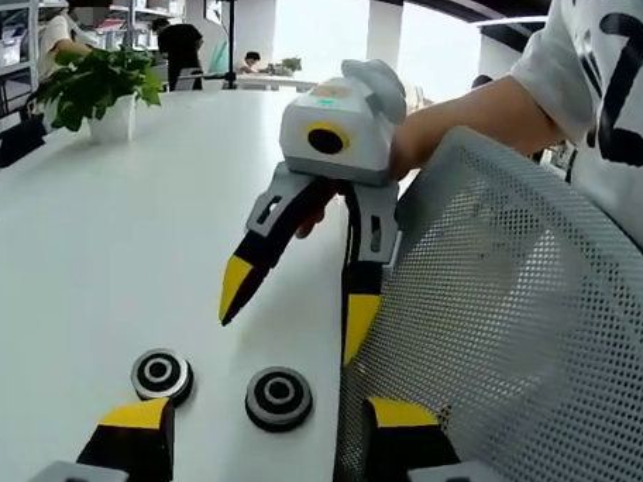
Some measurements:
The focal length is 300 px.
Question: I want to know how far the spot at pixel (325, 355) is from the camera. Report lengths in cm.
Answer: 22.2 centimeters from the camera.

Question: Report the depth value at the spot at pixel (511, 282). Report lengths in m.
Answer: It's 0.164 meters away.

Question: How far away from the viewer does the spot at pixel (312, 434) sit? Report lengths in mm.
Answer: I'd say 166 millimeters.

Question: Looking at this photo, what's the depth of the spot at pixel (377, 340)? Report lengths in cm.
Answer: It's about 23.7 centimeters away.

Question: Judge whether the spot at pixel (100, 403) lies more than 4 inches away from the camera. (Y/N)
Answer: Y

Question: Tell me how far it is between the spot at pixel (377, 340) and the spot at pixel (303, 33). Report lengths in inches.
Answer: It comes to 197.9 inches.

